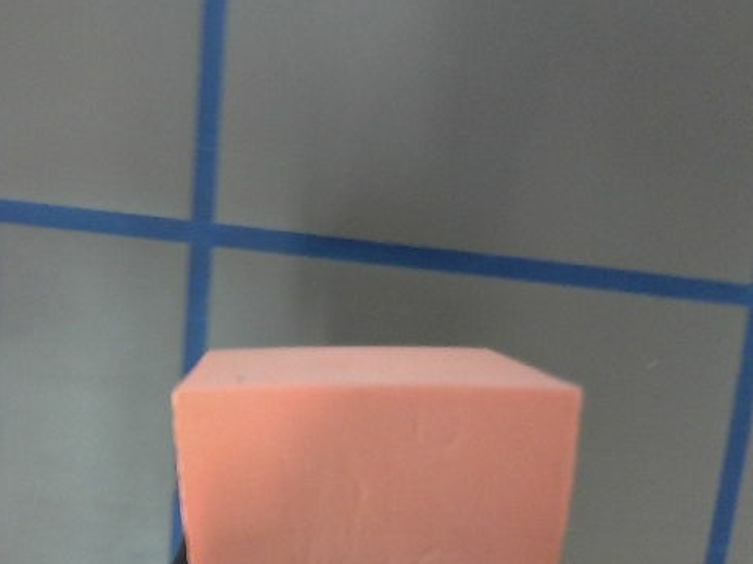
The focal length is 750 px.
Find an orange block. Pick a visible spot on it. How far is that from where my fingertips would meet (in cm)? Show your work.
Where the fingertips would meet: at (357, 550), depth ~ 15.9 cm
Orange block: at (374, 492), depth ~ 11.6 cm
Forward = object depth - fingertip depth = 11.6 - 15.9 = -4.3 cm
Right of the fingertips ~ 0.0 cm
Down from the fingertips ~ -1.9 cm
Total distance = sqrt(forward**2 + right**2 + down**2) = sqrt((-4.3)**2 + 0.0**2 + (-1.9)**2) = 4.7 cm
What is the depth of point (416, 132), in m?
0.309
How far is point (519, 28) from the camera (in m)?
0.302
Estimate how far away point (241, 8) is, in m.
0.300
